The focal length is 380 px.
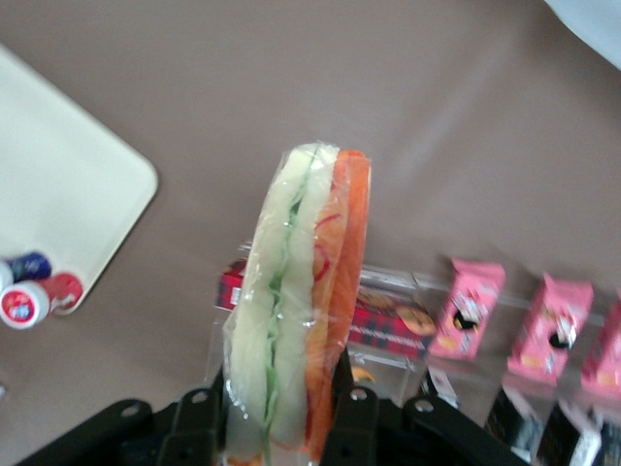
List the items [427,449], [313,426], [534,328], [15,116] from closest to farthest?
1. [427,449]
2. [313,426]
3. [534,328]
4. [15,116]

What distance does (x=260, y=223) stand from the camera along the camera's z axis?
0.146m

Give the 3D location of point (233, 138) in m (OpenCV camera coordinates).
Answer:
(-0.109, -0.127, 0.499)

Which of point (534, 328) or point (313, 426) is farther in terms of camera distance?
point (534, 328)

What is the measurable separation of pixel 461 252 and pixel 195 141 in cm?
38.5

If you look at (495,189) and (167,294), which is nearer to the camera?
(495,189)

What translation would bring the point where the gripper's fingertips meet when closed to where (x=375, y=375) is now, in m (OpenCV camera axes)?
(0.088, 0.132, 0.332)

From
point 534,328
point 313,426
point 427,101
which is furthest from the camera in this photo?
point 427,101

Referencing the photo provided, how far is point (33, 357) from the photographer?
1.868 ft

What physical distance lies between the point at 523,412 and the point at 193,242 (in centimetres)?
44.0

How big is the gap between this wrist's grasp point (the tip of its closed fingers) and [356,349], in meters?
0.348

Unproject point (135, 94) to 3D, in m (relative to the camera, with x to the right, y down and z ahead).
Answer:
(-0.243, -0.188, 0.502)

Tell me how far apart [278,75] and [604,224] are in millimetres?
460

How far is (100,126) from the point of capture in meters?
0.510

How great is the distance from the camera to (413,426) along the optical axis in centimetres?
9.7

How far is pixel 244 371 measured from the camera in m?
0.128

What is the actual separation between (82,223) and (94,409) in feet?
0.947

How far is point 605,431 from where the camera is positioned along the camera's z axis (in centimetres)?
38.2

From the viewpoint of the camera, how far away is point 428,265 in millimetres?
497

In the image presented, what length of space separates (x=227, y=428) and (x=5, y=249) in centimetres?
60.4

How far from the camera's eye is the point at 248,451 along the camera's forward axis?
0.121 m

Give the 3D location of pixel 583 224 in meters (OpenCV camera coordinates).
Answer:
(0.345, -0.011, 0.475)

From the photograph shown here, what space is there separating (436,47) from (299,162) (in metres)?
0.401

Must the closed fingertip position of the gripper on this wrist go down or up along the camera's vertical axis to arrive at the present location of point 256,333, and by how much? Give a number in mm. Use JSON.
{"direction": "up", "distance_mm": 19}

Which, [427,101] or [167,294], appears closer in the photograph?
[427,101]

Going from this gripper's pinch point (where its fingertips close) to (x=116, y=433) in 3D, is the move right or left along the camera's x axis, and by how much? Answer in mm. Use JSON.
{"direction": "left", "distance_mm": 41}

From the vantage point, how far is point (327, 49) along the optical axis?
47.4 cm
